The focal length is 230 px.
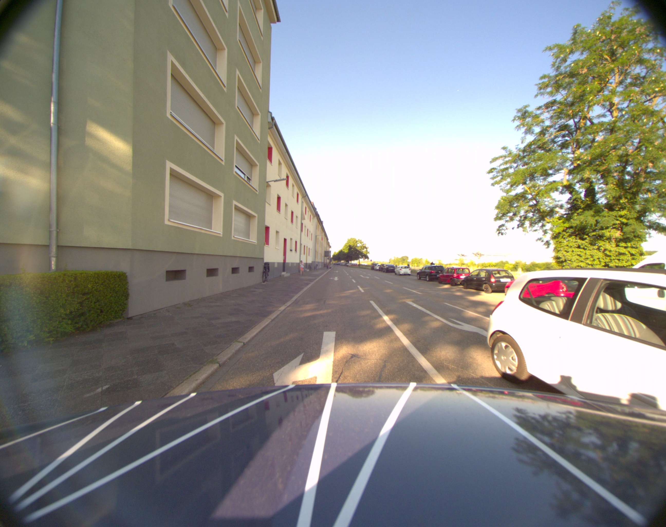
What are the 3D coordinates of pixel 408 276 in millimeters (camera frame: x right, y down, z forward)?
(9955, 1405, 31227)

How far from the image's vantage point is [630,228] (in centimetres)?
1269

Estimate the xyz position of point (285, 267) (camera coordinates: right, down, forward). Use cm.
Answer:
(-471, 11, 2269)

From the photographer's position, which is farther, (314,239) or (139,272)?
(314,239)

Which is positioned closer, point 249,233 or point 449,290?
point 249,233

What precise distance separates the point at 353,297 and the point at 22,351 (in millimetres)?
9203

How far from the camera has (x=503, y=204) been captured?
15.4m

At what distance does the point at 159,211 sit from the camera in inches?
243

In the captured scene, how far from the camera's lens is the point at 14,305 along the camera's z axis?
3315mm

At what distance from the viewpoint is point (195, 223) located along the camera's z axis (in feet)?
27.3

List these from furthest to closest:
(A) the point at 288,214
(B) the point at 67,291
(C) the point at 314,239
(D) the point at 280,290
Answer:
(C) the point at 314,239
(A) the point at 288,214
(D) the point at 280,290
(B) the point at 67,291

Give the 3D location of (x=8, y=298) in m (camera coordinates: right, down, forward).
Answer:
(-4.53, 0.45, 3.25)

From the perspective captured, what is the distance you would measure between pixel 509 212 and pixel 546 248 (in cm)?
554

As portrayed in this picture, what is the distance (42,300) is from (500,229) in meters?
22.5

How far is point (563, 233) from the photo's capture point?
50.2ft

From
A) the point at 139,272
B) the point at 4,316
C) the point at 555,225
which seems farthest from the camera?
the point at 555,225

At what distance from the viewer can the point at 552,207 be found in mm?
15870

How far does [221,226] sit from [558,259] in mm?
20362

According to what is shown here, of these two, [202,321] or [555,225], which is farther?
[555,225]

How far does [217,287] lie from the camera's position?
9.36 metres

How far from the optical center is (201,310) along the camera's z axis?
7.33 meters

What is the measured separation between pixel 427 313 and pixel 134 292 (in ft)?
27.0

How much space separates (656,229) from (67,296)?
961 inches
